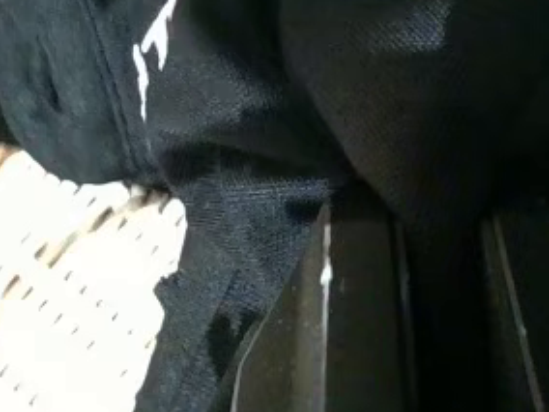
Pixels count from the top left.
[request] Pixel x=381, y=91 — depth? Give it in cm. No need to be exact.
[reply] 9 centimetres
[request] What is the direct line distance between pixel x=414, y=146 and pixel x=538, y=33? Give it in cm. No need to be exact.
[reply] 2 centimetres
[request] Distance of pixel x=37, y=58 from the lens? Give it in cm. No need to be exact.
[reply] 13 centimetres
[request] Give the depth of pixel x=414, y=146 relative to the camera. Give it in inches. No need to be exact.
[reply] 3 inches
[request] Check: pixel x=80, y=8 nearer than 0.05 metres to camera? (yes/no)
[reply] no
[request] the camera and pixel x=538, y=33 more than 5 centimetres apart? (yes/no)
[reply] yes
